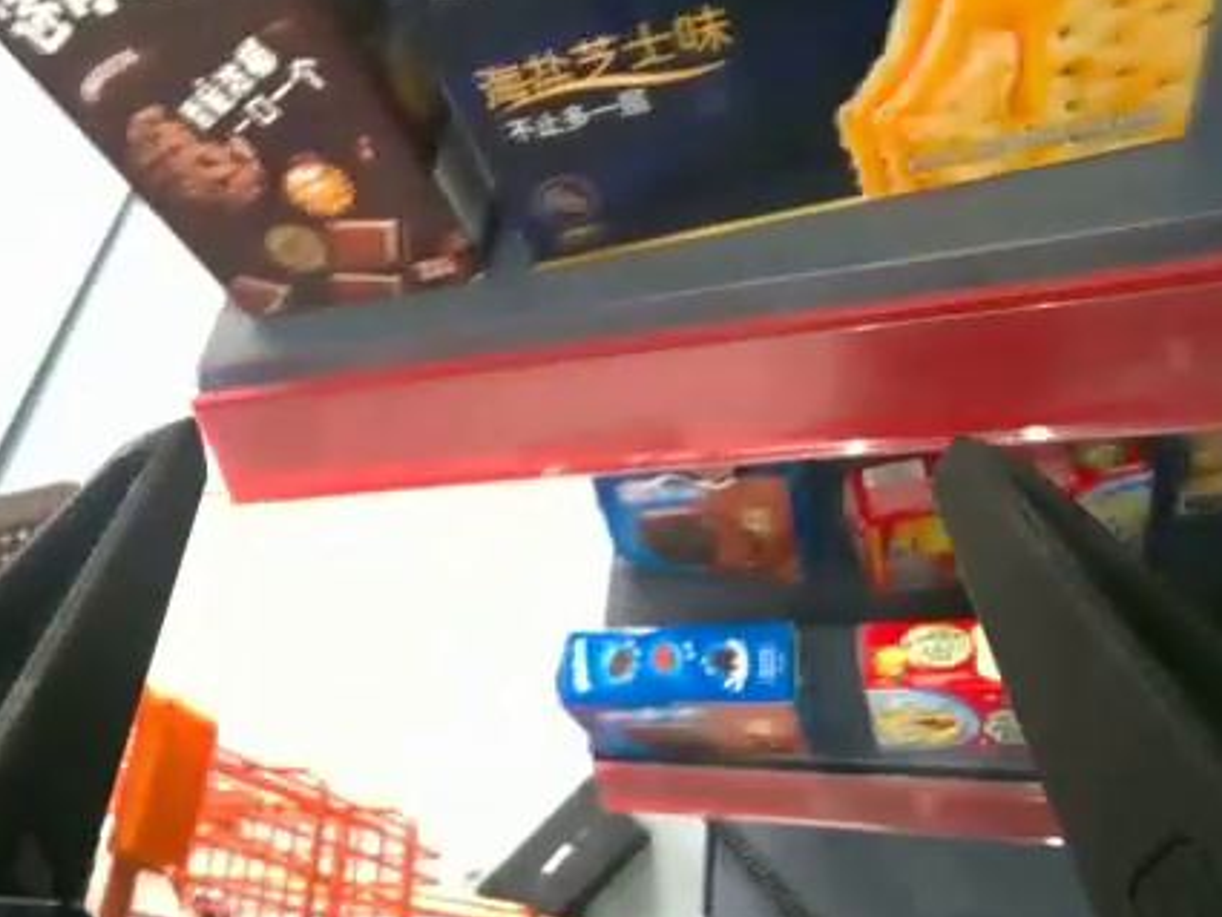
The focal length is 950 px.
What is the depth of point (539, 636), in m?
1.212
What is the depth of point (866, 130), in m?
0.198
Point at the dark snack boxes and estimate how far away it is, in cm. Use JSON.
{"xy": [728, 102], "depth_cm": 19.6}
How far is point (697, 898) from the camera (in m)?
0.934
